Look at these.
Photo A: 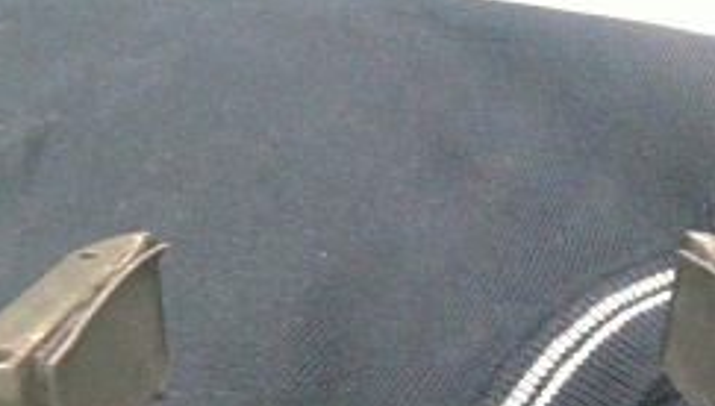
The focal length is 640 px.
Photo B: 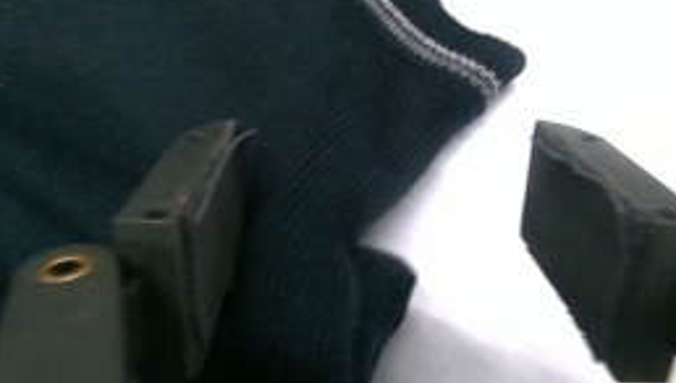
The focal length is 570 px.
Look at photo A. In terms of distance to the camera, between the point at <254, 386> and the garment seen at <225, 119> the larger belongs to the garment seen at <225, 119>.
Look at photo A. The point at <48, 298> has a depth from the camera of 7.7 cm.
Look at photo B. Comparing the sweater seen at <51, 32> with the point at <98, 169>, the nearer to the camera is the point at <98, 169>.
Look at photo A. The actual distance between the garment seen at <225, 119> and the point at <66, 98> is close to 6.2 cm.
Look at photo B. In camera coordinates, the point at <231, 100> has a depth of 16.6 cm.
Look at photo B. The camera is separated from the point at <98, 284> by 6.7 cm.
